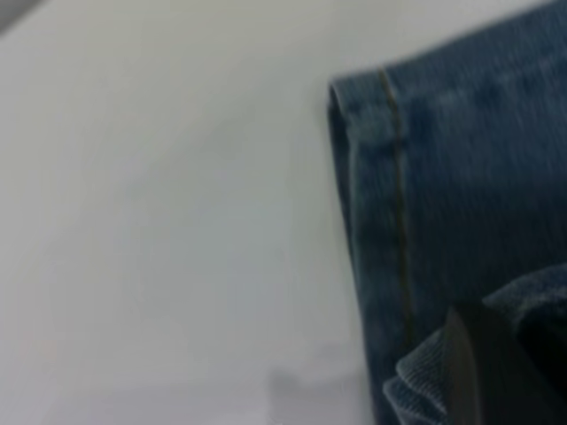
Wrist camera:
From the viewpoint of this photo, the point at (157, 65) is 18.4 centimeters away.
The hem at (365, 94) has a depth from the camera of 16.0 centimeters.
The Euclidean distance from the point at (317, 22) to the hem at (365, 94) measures 3.1 centimeters.
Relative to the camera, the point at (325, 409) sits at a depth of 14.4 centimeters.
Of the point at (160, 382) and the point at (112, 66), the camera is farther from the point at (112, 66).
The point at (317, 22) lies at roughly 17.1 centimeters from the camera.
